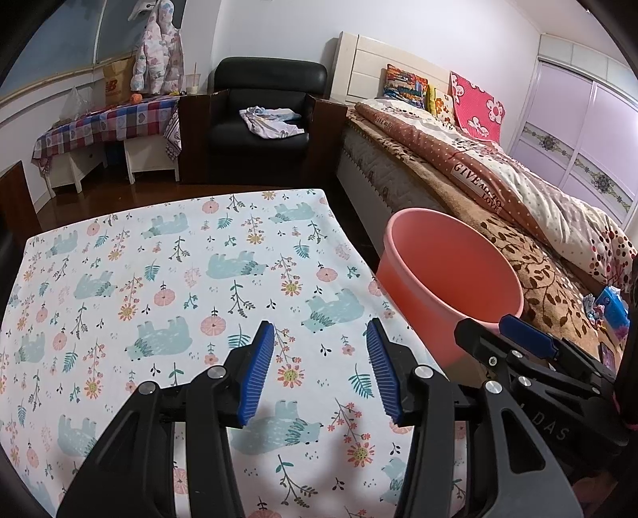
<question>Has point 194,128 got more than 20 inches of space between it and the camera?</question>
<answer>yes</answer>
<question>Is point 274,289 less than 16 inches from the camera?</question>
<answer>yes</answer>
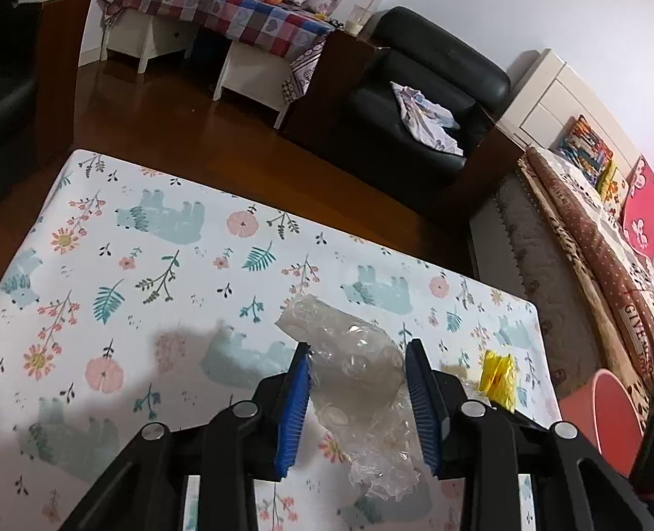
<question>Has point 251,37 got more than 30 inches of space between it and the camera?</question>
<answer>yes</answer>
<question>Is point 404,443 less than 2.1 inches from the camera?</question>
<answer>no</answer>
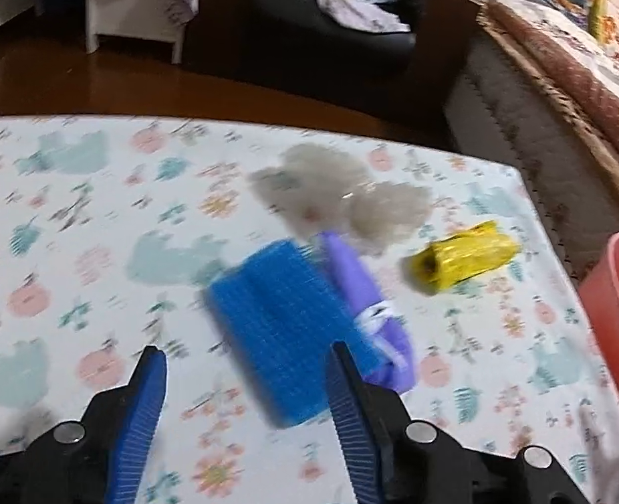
<question>Has point 61,201 got more than 4.7 inches of space between it and the camera?</question>
<answer>yes</answer>
<question>Is point 275,140 less than 20 inches from the camera?</question>
<answer>yes</answer>
